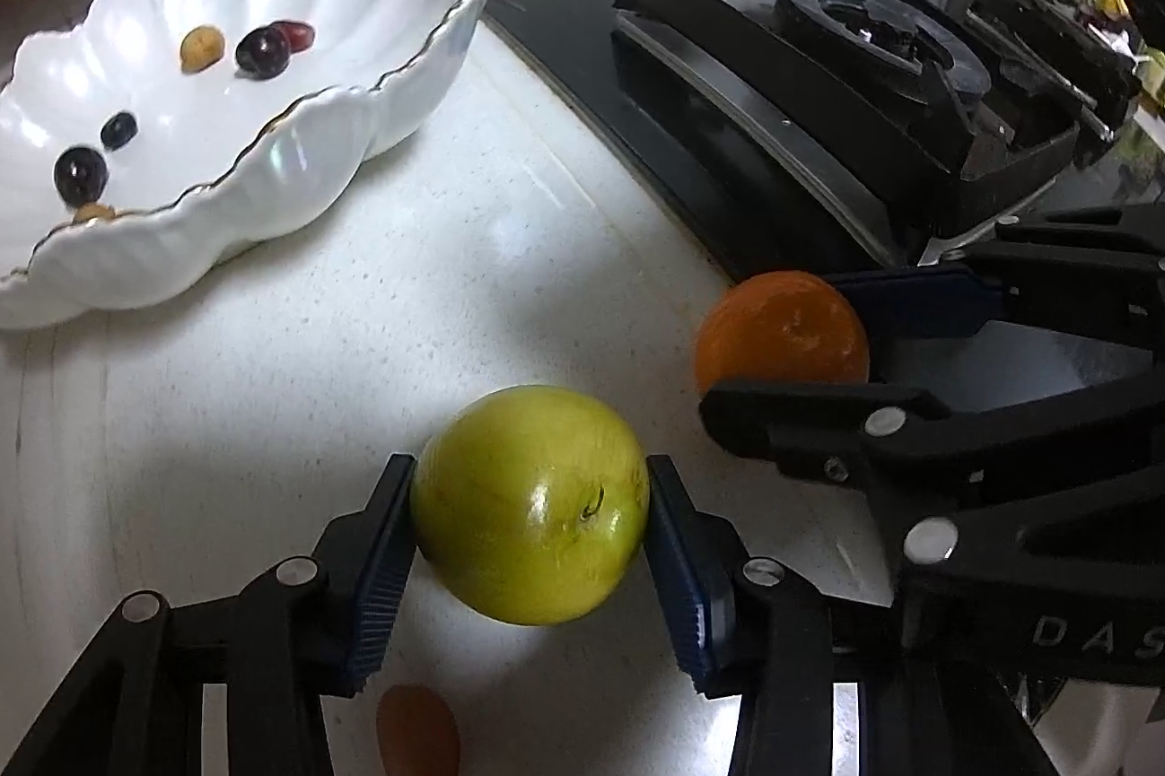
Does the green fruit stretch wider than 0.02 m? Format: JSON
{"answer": true}
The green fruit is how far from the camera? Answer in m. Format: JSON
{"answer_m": 0.088}
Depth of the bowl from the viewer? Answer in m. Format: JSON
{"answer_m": 0.231}
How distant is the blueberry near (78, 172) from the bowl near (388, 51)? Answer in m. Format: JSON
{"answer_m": 0.156}
